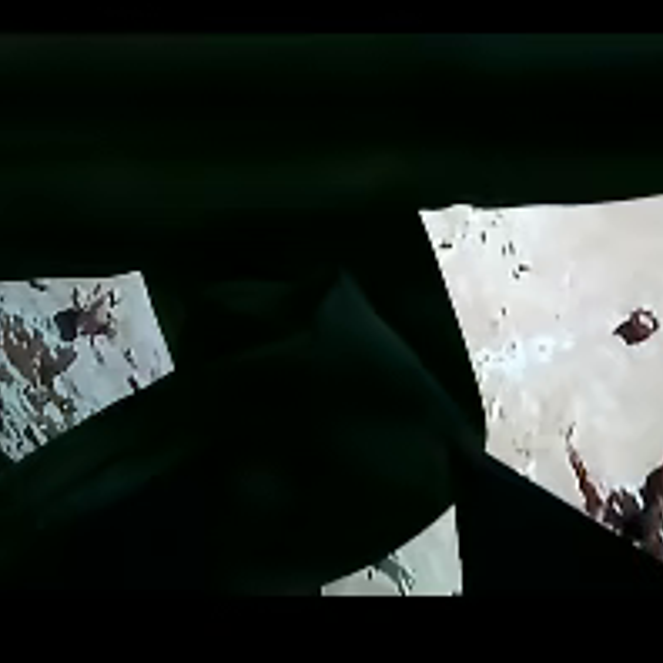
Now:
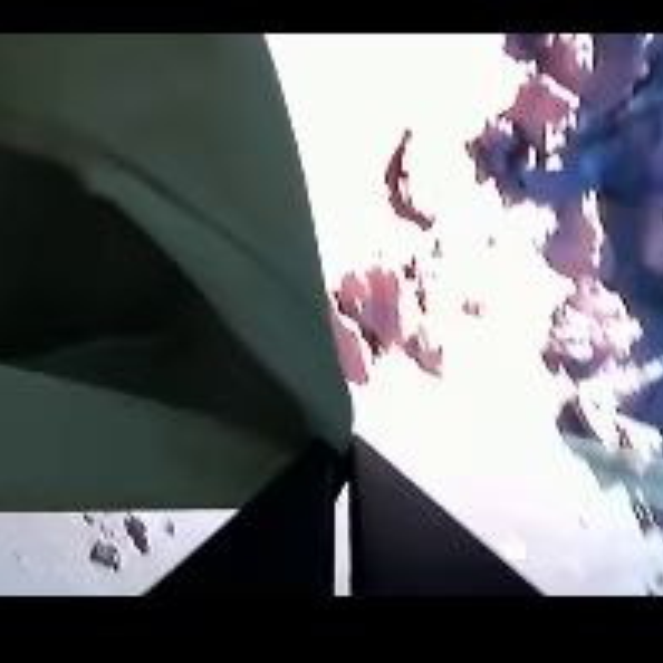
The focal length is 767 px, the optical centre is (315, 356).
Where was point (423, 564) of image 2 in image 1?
on the gripper
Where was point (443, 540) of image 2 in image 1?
on the gripper
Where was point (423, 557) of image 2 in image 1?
on the gripper
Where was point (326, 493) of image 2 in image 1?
on the gripper
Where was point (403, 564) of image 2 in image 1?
on the gripper
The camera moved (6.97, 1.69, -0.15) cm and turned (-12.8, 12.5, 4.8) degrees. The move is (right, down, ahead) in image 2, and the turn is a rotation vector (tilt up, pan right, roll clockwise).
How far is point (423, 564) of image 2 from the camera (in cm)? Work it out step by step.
Same point in image 1: it moves with the camera, so can't triangulate
Depth by eye ≈ 10.8 cm
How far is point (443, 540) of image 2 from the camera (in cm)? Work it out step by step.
Same point in image 1: it moves with the camera, so can't triangulate
Depth by eye ≈ 11.6 cm
